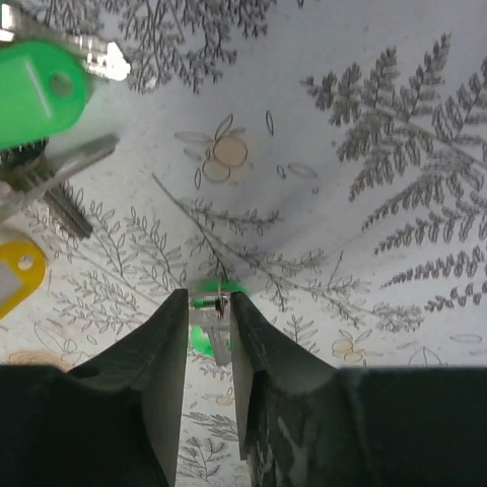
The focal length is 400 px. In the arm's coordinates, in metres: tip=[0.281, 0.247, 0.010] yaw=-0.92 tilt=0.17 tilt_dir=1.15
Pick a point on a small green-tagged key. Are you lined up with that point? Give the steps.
Small green-tagged key: at (214, 318)
Spot straight below the gripper: (210, 286)
Error right in the image ≈ 0.001 m
Error up in the image ≈ -0.016 m
Image right, in the arm's axes = (cos(yaw), sin(yaw)) = (cos(-0.92), sin(-0.92)) = (0.606, -0.796)
Image up, in the arm's axes = (-sin(yaw), cos(yaw)) = (0.796, 0.606)
Move = error right · image right + error up · image up = 0.001 · (0.606, -0.796) + (-0.016) · (0.796, 0.606) = (-0.012, -0.010) m
New position = tip + move = (0.281, 0.247) + (-0.012, -0.010) = (0.269, 0.237) m
Length of the move = √((-0.012)² + (-0.010)²) = 0.016 m
Lined up (within 0.02 m)? 0.016 < 0.02, so yes
